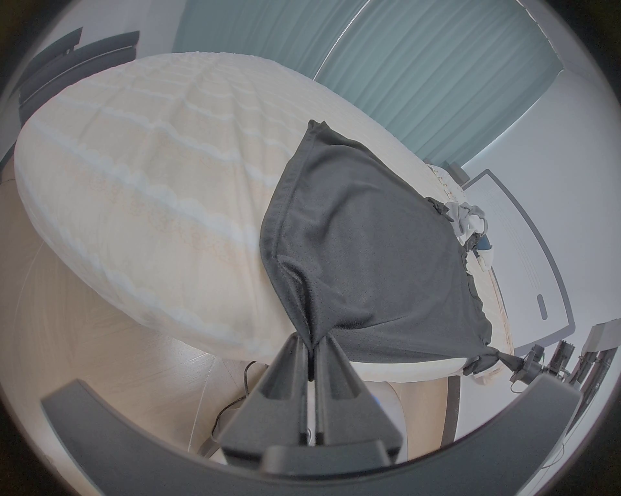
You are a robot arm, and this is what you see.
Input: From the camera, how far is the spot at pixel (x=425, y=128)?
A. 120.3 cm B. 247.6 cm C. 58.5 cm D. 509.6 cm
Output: A
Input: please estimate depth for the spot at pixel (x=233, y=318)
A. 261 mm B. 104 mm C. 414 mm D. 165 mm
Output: B
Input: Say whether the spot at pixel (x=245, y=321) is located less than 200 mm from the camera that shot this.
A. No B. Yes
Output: B
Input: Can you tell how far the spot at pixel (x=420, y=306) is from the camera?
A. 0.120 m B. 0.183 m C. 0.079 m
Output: B
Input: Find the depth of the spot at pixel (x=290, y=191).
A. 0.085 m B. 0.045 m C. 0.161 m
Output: C
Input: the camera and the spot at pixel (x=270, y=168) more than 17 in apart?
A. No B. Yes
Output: A
